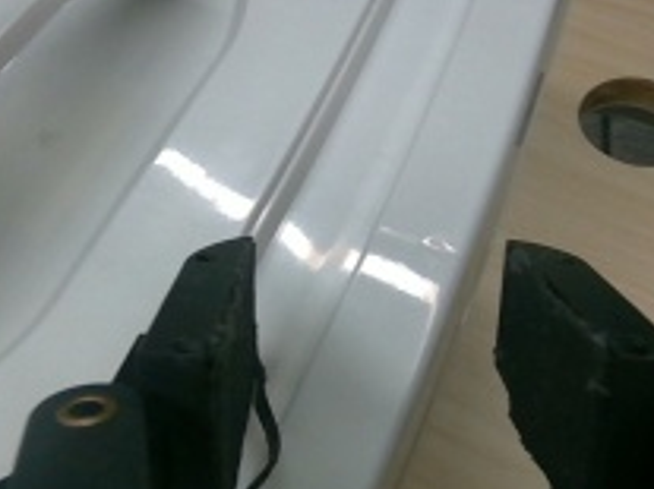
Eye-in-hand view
Of point 614,80 and point 276,263, which has the smaller depth? point 276,263
distance point 614,80 and point 276,263 22.8 cm
camera to point 510,80 distance pls 15.5 cm
